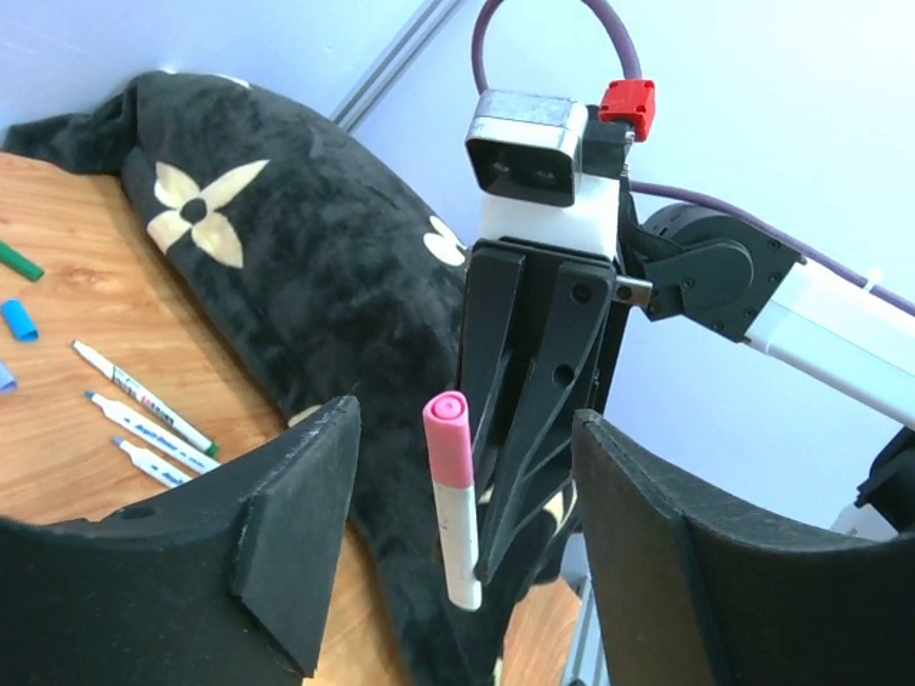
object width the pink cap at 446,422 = 0.4 inches
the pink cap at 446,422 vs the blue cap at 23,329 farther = the blue cap
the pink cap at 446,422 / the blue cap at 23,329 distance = 14.9 inches
